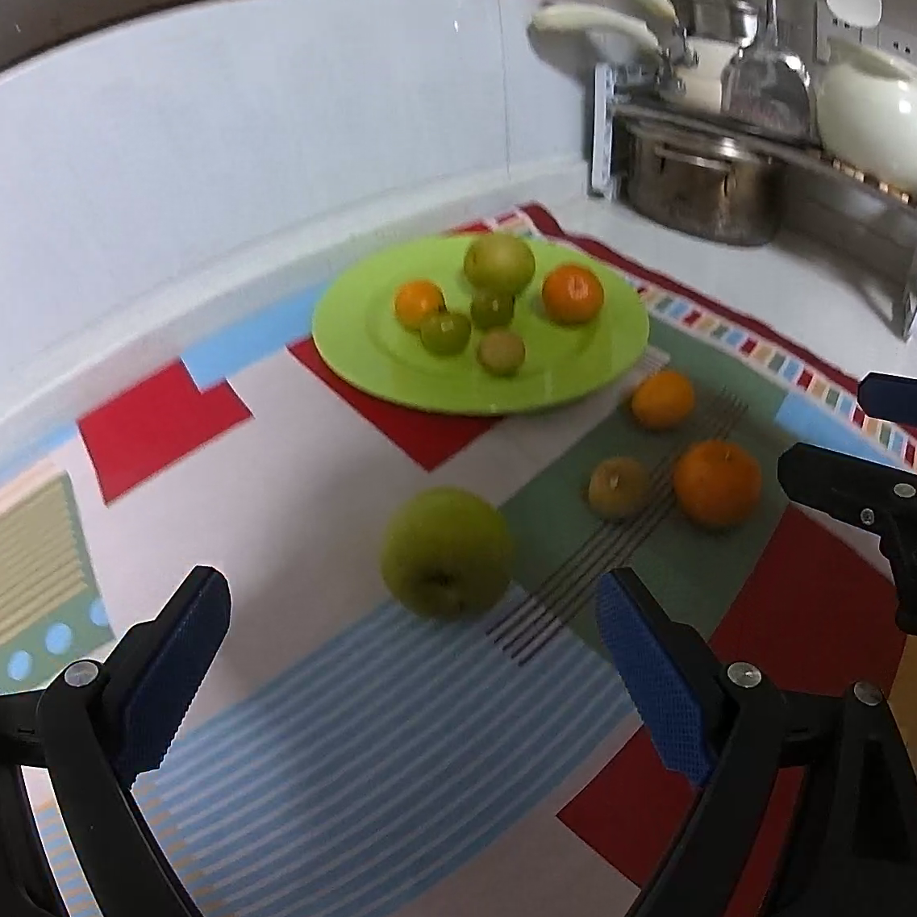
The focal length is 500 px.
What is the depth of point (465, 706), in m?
0.159
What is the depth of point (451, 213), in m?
0.409
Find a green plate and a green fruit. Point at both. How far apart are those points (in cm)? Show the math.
Green plate: pixel (361, 341), depth ≈ 30.2 cm
Green fruit: pixel (447, 549), depth ≈ 16.0 cm
Difference in the image plane ≈ 10.5 cm
Depth difference = 30.2 - 16.0 = 14.2 cm
Total distance = √(difference in the image plane² + depth difference²) = √(10.5² + 14.2²) = 17.7 cm
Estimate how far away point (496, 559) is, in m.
0.166
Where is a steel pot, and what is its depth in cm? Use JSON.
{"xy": [710, 189], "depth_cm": 38.0}
